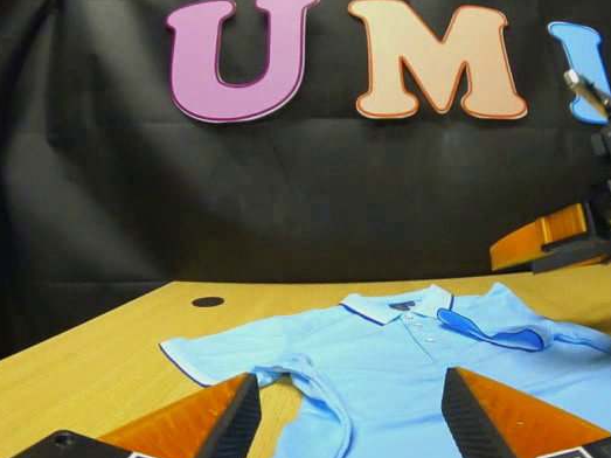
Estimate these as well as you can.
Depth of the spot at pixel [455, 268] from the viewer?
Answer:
671 mm
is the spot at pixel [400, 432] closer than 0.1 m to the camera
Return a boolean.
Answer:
false
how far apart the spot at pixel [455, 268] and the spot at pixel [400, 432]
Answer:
523 mm
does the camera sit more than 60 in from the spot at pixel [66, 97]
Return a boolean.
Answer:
false
